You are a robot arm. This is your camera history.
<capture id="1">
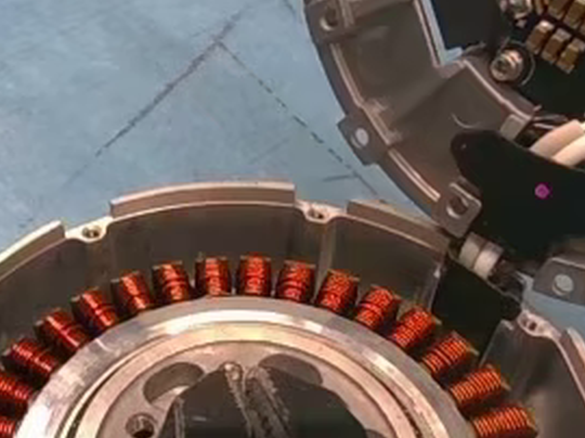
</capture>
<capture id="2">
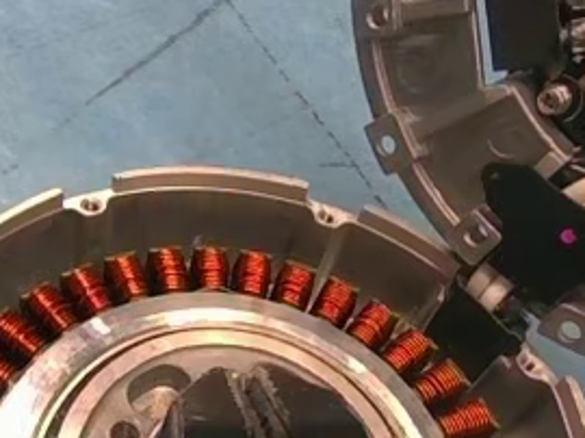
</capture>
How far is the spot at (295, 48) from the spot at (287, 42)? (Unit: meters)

roughly 0.003 metres

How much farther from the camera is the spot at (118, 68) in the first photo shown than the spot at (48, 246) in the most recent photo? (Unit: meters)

0.098 metres

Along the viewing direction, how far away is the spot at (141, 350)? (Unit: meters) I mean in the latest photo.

roughly 0.114 metres

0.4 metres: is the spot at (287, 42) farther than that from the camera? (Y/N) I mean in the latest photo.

N

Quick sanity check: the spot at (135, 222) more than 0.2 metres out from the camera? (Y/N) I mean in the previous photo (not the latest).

N

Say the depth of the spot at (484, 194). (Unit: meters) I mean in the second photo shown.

roughly 0.120 metres

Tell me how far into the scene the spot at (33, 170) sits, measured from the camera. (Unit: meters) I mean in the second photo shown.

roughly 0.166 metres

